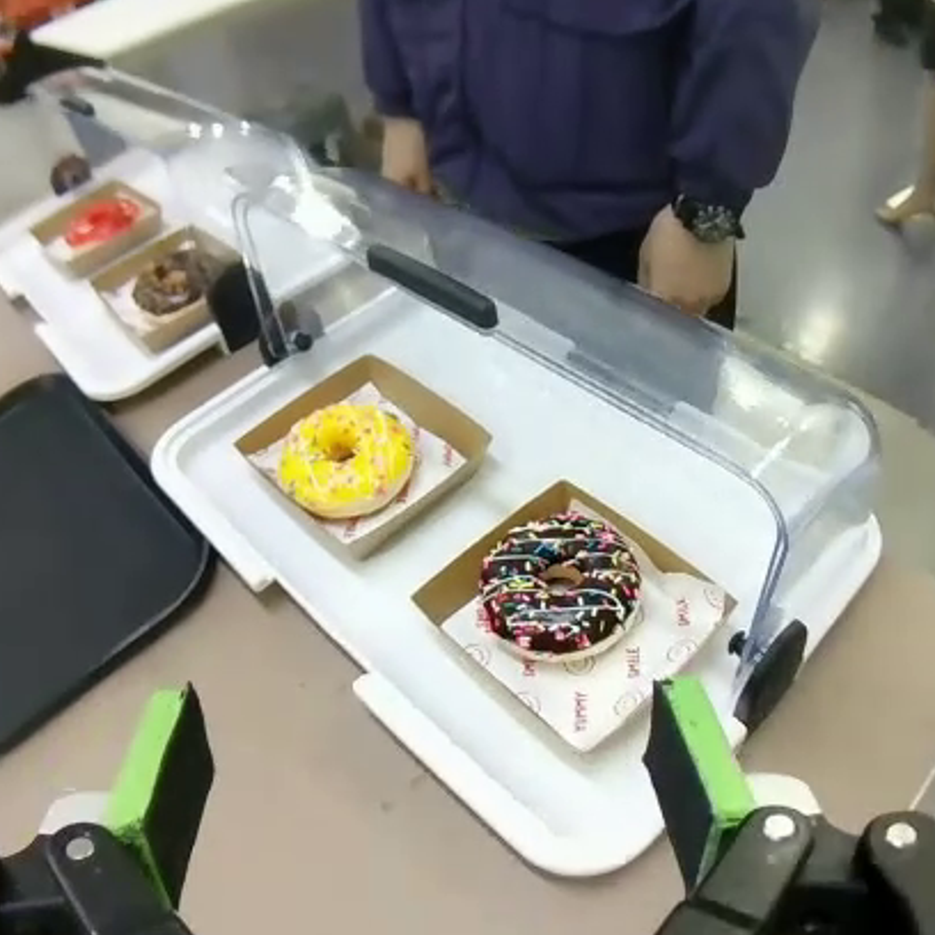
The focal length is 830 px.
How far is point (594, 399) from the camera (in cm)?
62.2
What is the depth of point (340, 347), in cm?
67.6
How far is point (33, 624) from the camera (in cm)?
52.6
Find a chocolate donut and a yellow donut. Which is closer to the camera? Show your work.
Chocolate donut: pixel (562, 578), depth ≈ 48.1 cm
Yellow donut: pixel (349, 457), depth ≈ 58.5 cm
Compare the depths: 48.1 < 58.5
Answer: chocolate donut
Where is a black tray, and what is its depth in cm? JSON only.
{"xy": [24, 551], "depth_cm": 57.3}
